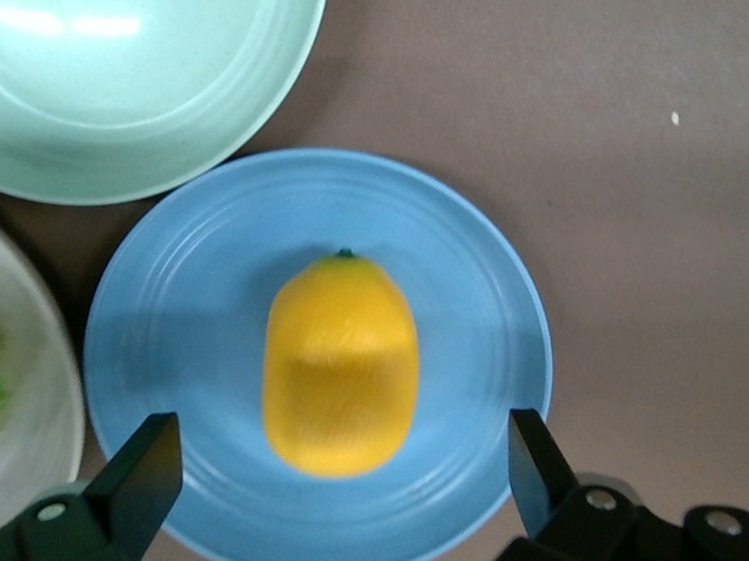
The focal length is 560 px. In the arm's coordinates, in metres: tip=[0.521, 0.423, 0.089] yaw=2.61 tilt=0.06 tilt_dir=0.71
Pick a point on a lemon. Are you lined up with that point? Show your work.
Lemon: at (341, 366)
Spot straight below the gripper: (351, 374)
Offset right in the picture: about -0.003 m
Offset up in the picture: about 0.003 m
Picture right, in the arm's axes = (cos(yaw), sin(yaw)) = (cos(2.61), sin(2.61)) = (-0.862, 0.507)
Picture up, in the arm's axes = (-sin(yaw), cos(yaw)) = (-0.507, -0.862)
Move = offset right * picture right + offset up * picture up = -0.003 * (-0.862, 0.507) + 0.003 * (-0.507, -0.862) = (0.001, -0.004) m
Goal = tip + move = (0.521, 0.423) + (0.001, -0.004) = (0.522, 0.419) m
Distance to move = sqrt(0.001^2 + (-0.004)^2) = 0.004 m
Lined up (within 0.02 m)? 0.004 < 0.02, so yes
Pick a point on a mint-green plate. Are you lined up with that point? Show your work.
Mint-green plate: at (117, 22)
Spot straight below the gripper: (351, 374)
Offset right in the picture: about -0.093 m
Offset up in the picture: about 0.127 m
Picture right, in the arm's axes = (cos(yaw), sin(yaw)) = (cos(2.61), sin(2.61)) = (-0.862, 0.507)
Picture up, in the arm's axes = (-sin(yaw), cos(yaw)) = (-0.507, -0.862)
Move = offset right * picture right + offset up * picture up = -0.093 * (-0.862, 0.507) + 0.127 * (-0.507, -0.862) = (0.016, -0.157) m
Goal = tip + move = (0.521, 0.423) + (0.016, -0.157) = (0.537, 0.266) m
Distance to move = sqrt(0.016^2 + (-0.157)^2) = 0.158 m
Lined up (within 0.02 m)? 0.158 >= 0.02, so no
